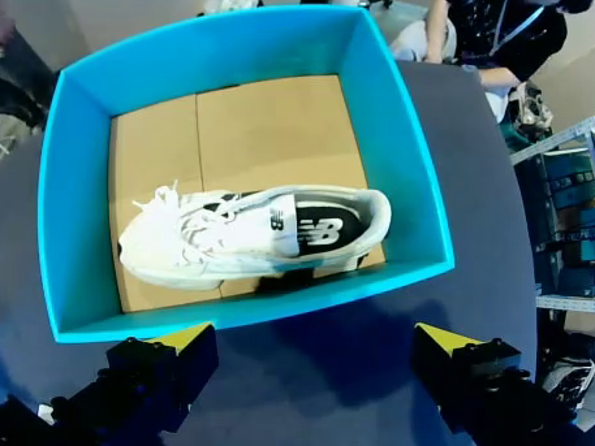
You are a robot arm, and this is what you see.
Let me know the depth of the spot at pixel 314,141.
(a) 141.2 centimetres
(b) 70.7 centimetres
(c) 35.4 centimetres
c

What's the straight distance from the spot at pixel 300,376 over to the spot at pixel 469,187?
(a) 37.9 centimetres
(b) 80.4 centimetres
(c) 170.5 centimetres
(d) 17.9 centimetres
a

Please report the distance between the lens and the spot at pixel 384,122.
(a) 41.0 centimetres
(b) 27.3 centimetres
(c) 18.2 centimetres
b

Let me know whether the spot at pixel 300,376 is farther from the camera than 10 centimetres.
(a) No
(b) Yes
b

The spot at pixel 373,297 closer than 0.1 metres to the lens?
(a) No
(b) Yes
a

